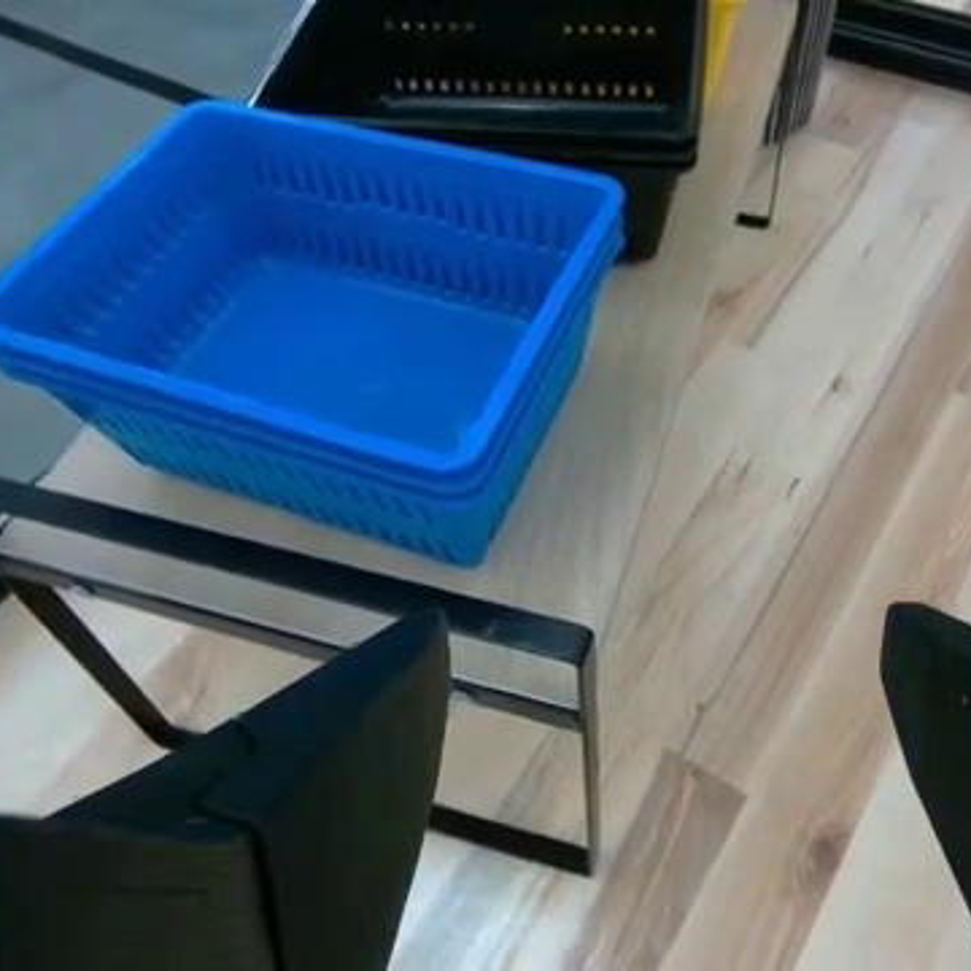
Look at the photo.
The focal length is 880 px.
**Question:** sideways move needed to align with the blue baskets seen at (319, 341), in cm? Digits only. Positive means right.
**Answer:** -10.2

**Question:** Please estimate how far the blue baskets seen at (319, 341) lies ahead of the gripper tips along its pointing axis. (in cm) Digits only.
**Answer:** 20.6

